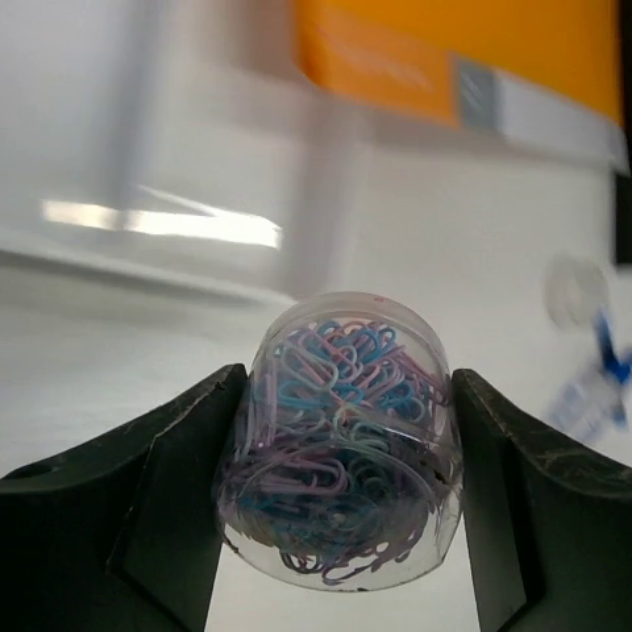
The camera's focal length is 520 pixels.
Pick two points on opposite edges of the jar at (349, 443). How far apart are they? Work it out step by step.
Physical size ≈ 5.5 cm
Opposite edges: (236, 415), (462, 471)
Size in pixels = √((462 − 236)² + (471 − 415)²) = 233 px
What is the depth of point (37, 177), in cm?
20.7
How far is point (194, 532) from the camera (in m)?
0.106
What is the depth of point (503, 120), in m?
0.283
